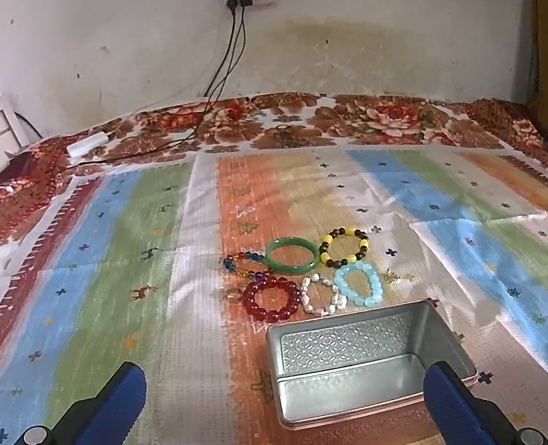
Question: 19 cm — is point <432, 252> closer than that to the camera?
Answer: Nope

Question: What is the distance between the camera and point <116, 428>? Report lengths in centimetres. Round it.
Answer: The depth is 8 cm.

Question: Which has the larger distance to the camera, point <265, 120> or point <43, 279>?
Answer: Point <265, 120> is further away.

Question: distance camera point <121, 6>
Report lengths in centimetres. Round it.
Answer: 92 cm from the camera.

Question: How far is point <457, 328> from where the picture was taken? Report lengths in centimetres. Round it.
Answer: That's 31 cm.

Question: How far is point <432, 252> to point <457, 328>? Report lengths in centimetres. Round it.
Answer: approx 14 cm

